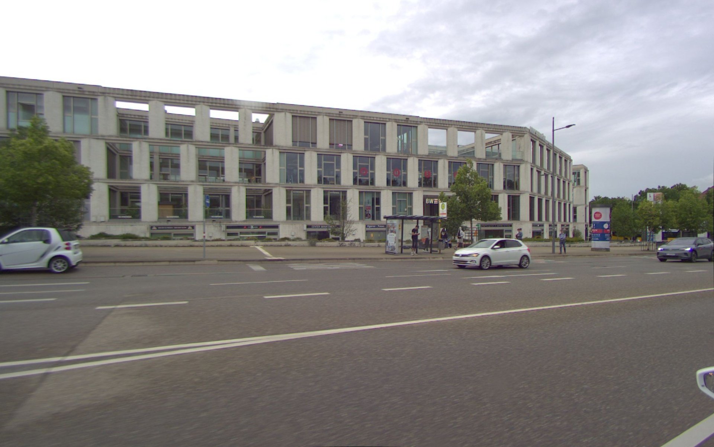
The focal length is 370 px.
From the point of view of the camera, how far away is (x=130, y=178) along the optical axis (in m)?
35.6

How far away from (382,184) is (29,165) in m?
33.3

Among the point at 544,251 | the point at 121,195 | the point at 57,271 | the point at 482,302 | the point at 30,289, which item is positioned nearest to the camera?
the point at 482,302

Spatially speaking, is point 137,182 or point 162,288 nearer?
point 162,288

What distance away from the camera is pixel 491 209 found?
25168mm

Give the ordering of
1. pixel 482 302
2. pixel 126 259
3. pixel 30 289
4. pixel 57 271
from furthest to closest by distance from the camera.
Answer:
pixel 126 259 > pixel 57 271 > pixel 30 289 > pixel 482 302

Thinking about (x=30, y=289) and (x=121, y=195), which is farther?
(x=121, y=195)

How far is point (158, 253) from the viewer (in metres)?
18.4

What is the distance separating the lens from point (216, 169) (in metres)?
53.2

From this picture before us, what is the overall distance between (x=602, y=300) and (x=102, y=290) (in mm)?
11454

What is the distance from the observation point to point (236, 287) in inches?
377

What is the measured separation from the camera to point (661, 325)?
5.85 metres

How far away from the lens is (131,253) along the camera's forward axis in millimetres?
17908

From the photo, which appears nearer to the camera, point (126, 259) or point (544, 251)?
point (126, 259)

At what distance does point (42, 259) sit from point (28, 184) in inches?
173

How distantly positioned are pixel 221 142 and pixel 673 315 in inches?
1524

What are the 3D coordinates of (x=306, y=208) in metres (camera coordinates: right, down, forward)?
(-6.03, -1.92, 41.83)

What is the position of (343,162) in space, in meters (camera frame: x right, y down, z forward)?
(-1.93, -7.11, 42.33)

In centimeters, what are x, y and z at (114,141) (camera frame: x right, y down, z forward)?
(-2749, -907, 4103)

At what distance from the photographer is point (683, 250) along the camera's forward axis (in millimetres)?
24082

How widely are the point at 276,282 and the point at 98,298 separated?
430 cm

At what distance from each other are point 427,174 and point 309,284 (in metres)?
38.2

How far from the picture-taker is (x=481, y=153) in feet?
158
